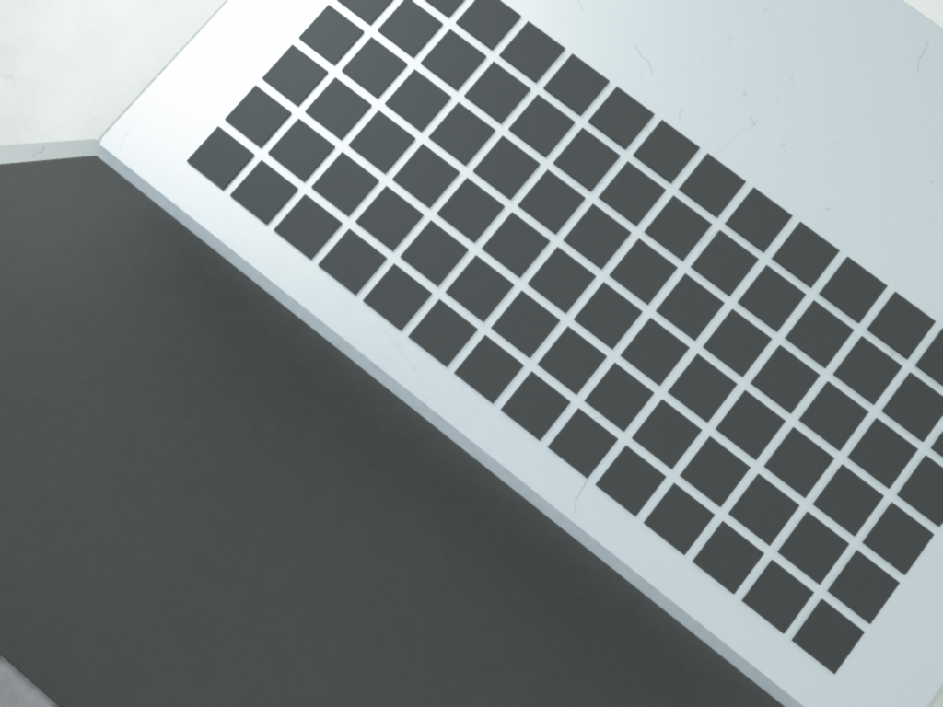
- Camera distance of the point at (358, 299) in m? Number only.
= 0.378
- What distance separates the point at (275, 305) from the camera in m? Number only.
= 0.365
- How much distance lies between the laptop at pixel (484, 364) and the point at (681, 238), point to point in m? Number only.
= 0.077
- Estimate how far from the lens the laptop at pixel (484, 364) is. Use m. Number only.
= 0.373
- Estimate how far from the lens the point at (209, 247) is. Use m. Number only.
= 0.371
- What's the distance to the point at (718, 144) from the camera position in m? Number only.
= 0.390
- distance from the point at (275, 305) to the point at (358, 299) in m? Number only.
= 0.028
